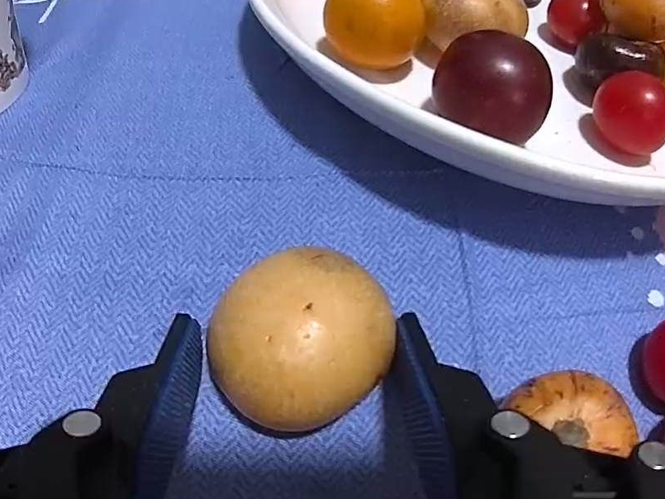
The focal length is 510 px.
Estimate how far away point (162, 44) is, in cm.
22.0
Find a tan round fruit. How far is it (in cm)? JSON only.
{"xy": [301, 331], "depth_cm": 10.2}
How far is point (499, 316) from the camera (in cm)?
13.3
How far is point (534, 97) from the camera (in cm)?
14.0
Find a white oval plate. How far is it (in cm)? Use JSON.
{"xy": [558, 163], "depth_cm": 11.8}
